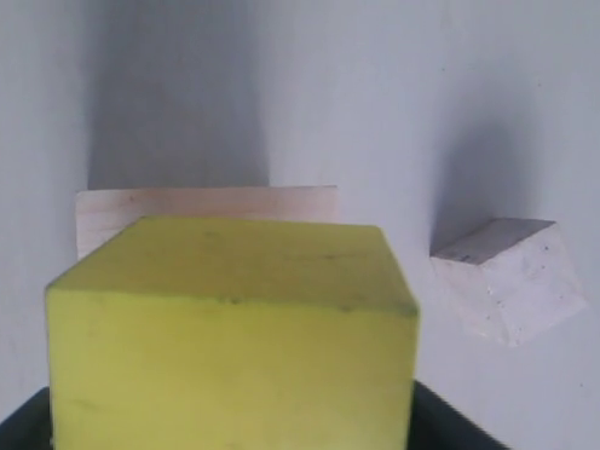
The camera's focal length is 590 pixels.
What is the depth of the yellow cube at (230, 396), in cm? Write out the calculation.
True size ~ 5.8 cm
Edges: (51, 396), (411, 396)
Size in pixels = 411 - 51 = 360 px
Depth = focal length * true size / size in pixels = 590 * 5.8 / 360 = 9.5 cm
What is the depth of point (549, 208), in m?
0.290
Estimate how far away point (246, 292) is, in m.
0.095
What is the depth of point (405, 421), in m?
0.094
